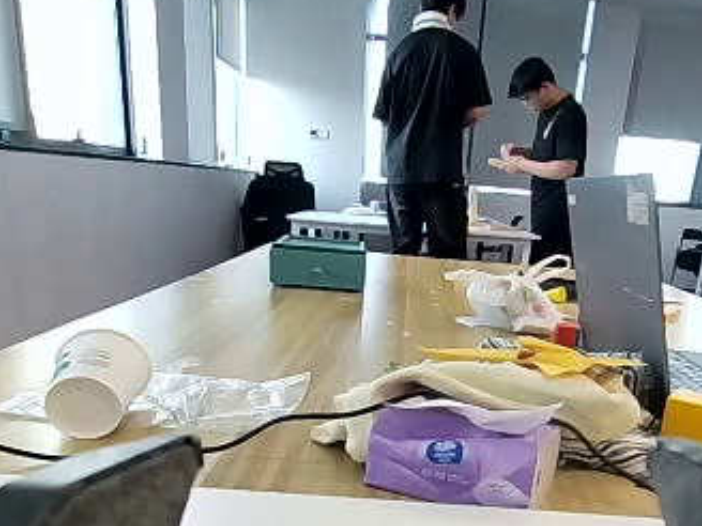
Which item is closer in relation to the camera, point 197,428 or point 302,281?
point 197,428

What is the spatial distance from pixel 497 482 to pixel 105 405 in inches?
11.68

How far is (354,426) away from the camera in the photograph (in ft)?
1.548

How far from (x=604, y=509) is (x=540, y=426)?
74 millimetres

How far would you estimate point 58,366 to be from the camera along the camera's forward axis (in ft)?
1.690

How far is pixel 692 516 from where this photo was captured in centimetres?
7.6

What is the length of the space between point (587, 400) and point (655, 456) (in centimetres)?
42.4

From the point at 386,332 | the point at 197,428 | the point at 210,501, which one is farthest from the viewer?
the point at 386,332

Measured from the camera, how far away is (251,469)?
1.447 feet

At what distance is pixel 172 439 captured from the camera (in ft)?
0.291

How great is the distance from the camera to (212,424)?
1.689ft

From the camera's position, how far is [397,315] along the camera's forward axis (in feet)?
3.178

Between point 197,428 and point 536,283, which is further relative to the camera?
point 536,283

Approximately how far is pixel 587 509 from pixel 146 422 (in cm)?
34.3

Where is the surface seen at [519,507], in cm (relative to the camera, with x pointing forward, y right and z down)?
(39.8, 11.0, 16.0)

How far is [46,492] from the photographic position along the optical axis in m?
0.066

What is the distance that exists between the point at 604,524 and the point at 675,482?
0.313 metres

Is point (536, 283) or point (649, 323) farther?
point (536, 283)

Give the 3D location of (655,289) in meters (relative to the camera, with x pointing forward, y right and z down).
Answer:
(0.605, 0.291, 0.024)

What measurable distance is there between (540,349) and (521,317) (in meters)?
0.343

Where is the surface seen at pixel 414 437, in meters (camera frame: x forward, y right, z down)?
(0.432, 0.043, 0.120)

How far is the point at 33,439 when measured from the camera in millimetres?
472

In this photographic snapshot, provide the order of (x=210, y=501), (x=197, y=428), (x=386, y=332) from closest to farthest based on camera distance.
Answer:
(x=210, y=501), (x=197, y=428), (x=386, y=332)
